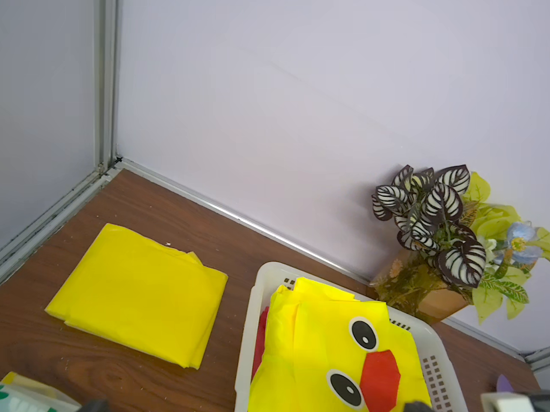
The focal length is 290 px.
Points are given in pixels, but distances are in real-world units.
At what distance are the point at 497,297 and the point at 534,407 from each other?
0.318 metres

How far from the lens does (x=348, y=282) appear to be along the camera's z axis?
667mm

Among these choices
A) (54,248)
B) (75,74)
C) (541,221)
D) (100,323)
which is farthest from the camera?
(541,221)

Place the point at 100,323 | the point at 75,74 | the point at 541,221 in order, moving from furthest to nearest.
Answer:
1. the point at 541,221
2. the point at 75,74
3. the point at 100,323

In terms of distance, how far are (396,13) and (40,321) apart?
62.5cm

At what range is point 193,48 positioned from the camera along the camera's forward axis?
51.8 centimetres

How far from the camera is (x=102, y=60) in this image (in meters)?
0.515

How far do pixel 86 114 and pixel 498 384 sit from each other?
0.985 m

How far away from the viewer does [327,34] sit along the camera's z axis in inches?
18.57

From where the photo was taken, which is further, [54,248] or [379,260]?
[379,260]

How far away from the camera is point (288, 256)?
0.632 metres

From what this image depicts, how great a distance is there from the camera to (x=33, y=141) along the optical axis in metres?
0.426

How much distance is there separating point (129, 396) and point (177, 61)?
1.656 ft

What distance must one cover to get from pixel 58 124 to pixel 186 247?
28.1 cm

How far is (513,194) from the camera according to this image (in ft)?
1.836

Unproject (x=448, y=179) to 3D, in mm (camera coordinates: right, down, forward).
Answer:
(288, -37, 511)

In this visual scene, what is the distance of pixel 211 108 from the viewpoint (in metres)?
0.567

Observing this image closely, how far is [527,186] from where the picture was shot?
0.549m

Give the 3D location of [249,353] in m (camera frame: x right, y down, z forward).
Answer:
(-0.032, 0.169, 0.333)

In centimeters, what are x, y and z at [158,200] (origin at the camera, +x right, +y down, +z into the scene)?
(-24.1, -0.8, 58.3)

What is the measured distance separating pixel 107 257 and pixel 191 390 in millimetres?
232

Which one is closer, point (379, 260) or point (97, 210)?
point (97, 210)
